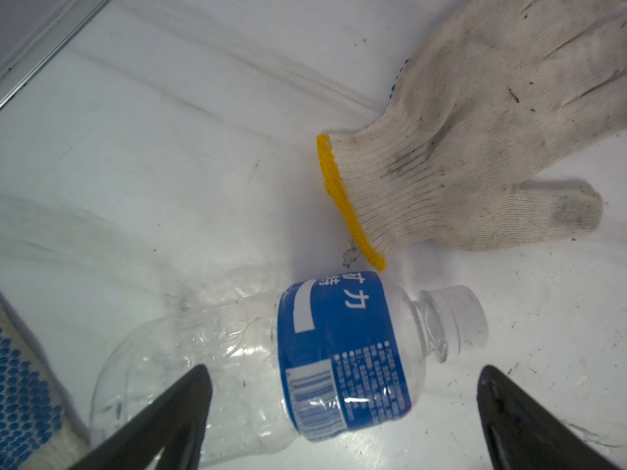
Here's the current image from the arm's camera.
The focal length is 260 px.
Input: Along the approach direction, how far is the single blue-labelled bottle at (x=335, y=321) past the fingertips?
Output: 1.6 cm
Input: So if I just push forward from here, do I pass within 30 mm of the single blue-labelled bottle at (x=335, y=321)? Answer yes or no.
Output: yes
